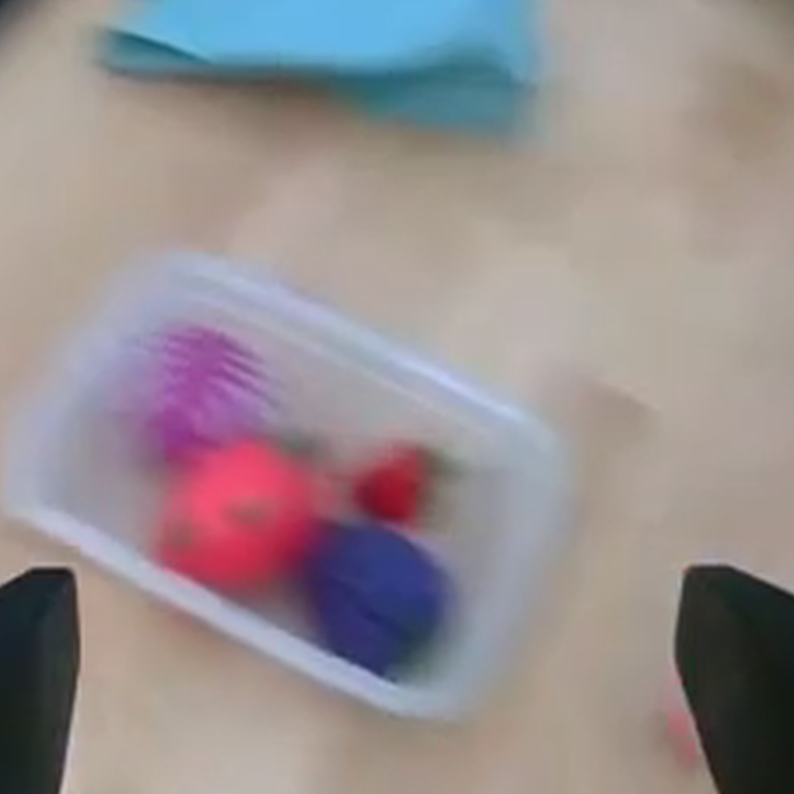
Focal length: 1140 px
Operator: In a left-right mirrored copy of the photo, which side of the red fruit at (397, 487) is the pink ball-shaped fruit at (211, 403) on, right or left?
Robot: Right.
Operator: Which direction, left or right as seen in the image, should the red fruit at (397, 487) be nudged to get it farther from the pink ball-shaped fruit at (211, 403)?
Robot: Right.
